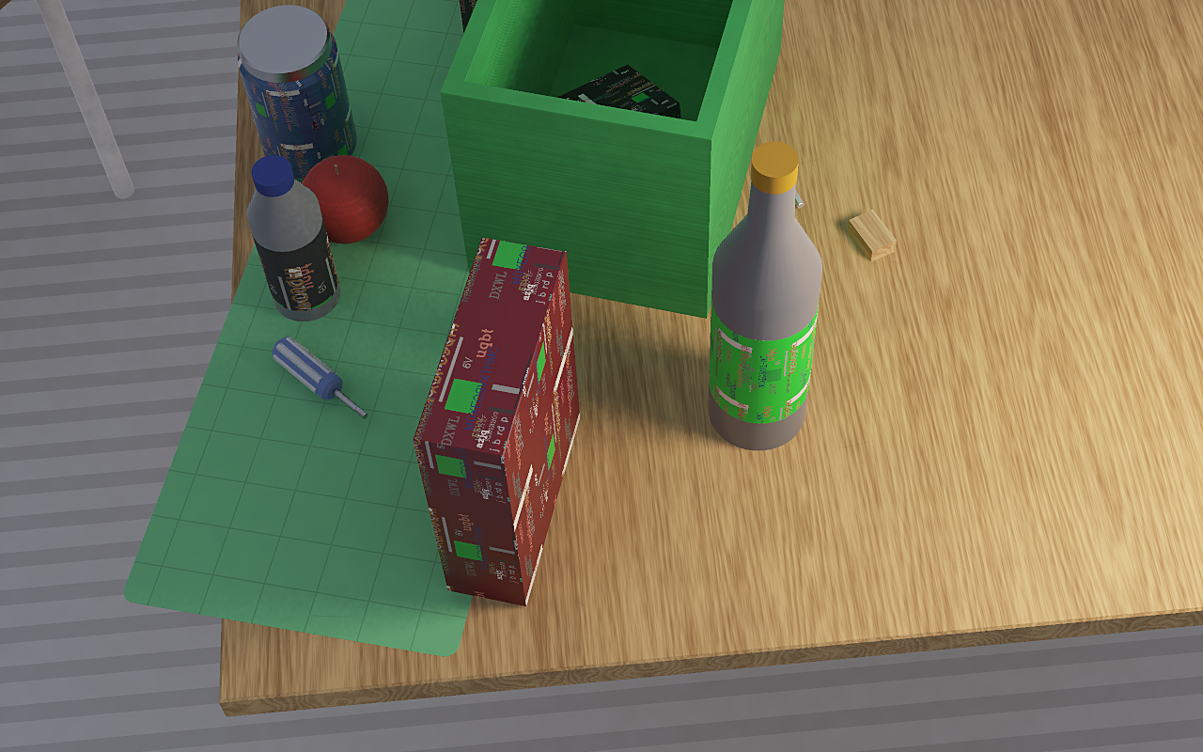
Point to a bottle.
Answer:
(291,242)

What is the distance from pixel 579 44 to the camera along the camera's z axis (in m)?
1.627

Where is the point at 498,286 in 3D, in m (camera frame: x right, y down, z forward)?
(-0.069, -0.060, 1.221)

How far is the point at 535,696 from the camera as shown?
6.990 feet

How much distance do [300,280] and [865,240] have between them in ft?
1.496

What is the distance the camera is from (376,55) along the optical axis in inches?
64.24

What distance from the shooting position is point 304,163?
1.532 metres

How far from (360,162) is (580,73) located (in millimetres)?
235

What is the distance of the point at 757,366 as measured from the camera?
1.297 metres

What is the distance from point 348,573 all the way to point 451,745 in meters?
0.802

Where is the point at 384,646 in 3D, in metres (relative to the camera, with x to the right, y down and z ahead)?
(-0.157, 0.195, 1.316)

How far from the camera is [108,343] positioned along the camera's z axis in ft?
7.958

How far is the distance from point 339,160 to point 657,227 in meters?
0.282

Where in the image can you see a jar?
(296, 86)

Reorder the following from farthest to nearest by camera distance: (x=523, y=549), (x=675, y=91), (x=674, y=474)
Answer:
(x=675, y=91)
(x=674, y=474)
(x=523, y=549)

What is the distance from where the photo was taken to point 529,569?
131.4cm

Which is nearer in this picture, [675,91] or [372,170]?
[372,170]

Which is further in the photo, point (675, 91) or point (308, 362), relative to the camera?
point (675, 91)

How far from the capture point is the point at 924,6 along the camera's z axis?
1643 millimetres
